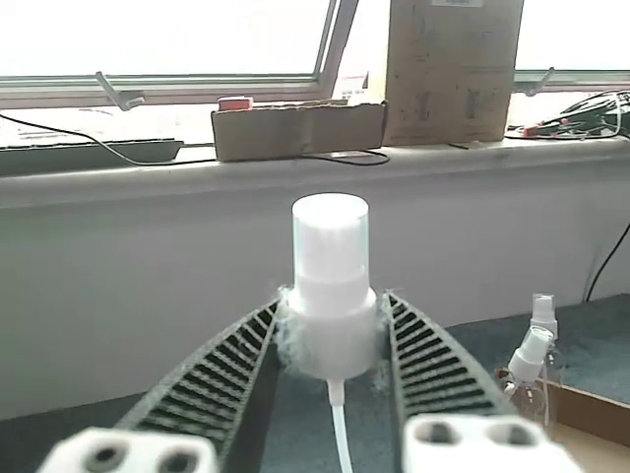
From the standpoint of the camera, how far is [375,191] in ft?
1.96

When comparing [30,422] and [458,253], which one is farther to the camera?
[458,253]

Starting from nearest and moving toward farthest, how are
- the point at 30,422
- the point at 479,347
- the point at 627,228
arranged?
the point at 30,422, the point at 479,347, the point at 627,228

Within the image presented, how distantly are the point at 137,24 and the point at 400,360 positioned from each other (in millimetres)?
676

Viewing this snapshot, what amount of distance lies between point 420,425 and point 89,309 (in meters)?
0.52

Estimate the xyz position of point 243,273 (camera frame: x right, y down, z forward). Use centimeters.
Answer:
(-8.8, 4.9, 55.5)

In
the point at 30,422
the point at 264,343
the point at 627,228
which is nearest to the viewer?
the point at 264,343

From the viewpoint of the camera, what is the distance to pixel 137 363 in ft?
1.77

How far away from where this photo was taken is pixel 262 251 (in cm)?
55.8

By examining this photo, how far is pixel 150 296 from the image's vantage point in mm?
528

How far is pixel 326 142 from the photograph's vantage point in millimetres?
547

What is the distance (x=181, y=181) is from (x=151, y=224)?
6.0cm

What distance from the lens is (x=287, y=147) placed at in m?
0.54

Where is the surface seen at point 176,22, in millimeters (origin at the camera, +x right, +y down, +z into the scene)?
(-198, -304, 643)

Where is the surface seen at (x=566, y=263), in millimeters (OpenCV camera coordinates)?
(403, 48, 716)

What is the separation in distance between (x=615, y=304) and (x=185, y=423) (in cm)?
82.7

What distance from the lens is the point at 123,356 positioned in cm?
53.1

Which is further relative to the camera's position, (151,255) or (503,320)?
(503,320)

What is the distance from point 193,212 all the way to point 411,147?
0.996 ft

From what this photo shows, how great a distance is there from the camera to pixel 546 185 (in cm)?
67.1

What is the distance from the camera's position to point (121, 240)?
1.660ft

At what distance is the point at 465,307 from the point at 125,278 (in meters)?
0.48

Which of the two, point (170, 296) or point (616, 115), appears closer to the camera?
point (170, 296)
